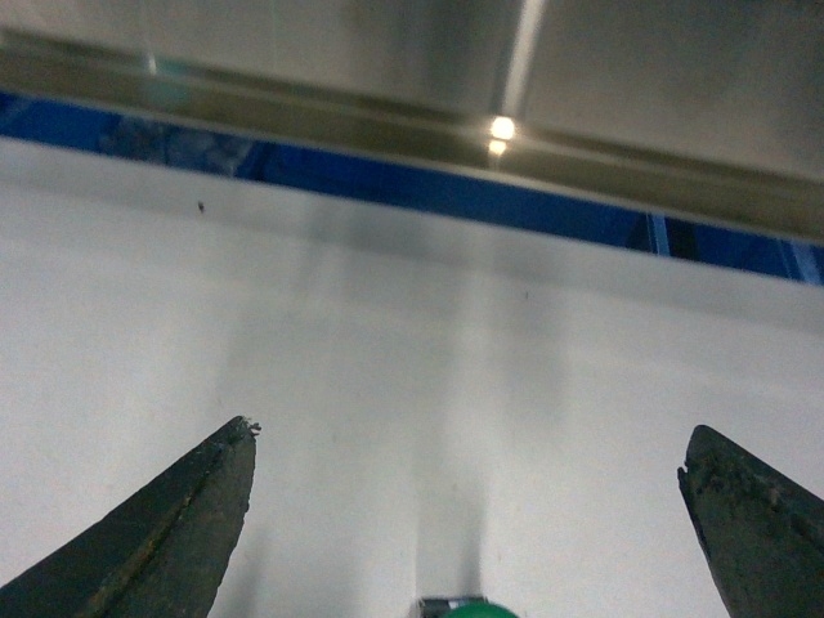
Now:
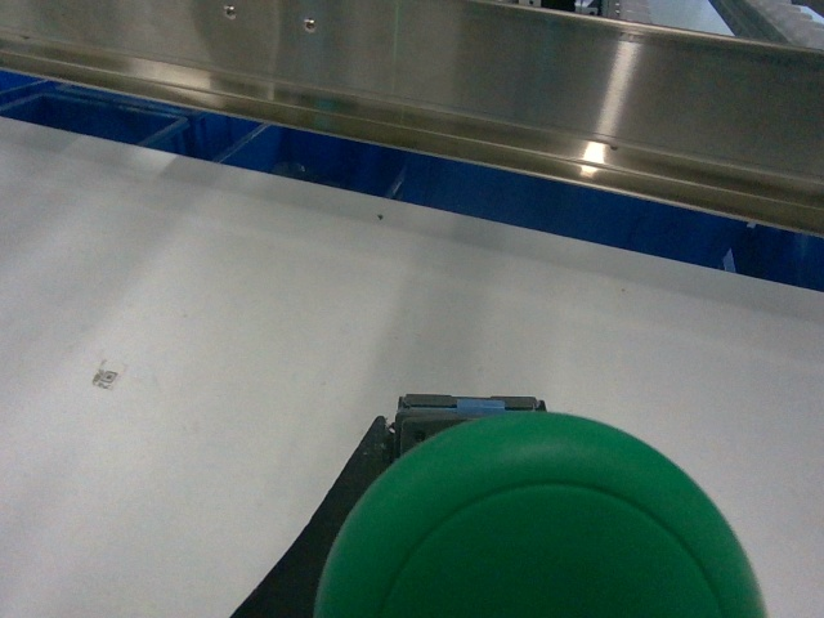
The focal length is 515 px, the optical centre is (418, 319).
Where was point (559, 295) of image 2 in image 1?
[447, 311]
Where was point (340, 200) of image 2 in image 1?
[142, 183]
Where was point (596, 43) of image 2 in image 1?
out of view
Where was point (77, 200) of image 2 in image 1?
out of view
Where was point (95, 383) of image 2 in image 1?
out of view
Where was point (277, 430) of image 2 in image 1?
hidden
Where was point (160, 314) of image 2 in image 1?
out of view
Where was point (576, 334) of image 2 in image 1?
[469, 368]
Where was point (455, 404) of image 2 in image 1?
on the gripper
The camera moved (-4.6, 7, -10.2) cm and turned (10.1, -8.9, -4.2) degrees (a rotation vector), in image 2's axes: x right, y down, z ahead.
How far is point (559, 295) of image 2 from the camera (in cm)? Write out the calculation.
Match in image 1: (447, 311)
Lens distortion: small
Corrected for the turn = (447, 311) rotated by (-10.1, 8.9, 4.2) degrees = (527, 409)
Parallax in y = 409 - 295 = 114 px
Pixels from centre = 409 - 319 = 90 px
Depth = (focal length * move down - pixels from centre * move ahead) / parallax = (515 * 7 - 90 * (-10.2)) / 114 = (3605 - (-918)) / 114 = 4523 / 114 = 39.7 cm
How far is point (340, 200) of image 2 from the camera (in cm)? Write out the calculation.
Match in image 1: (142, 183)
Lens distortion: small
Corrected for the turn = (142, 183) rotated by (-10.1, 8.9, 4.2) degrees = (251, 267)
Parallax in x = 251 - 340 = -89 px
Pixels from centre = 251 - 418 = -167 px
Depth = (focal length * move right - pixels from centre * move ahead) / parallax = (515 * (-4.6) - (-167) * (-10.2)) / (-89) = (-2369 - 1703.4) / (-89) = -4072.4 / (-89) = 45.8 cm
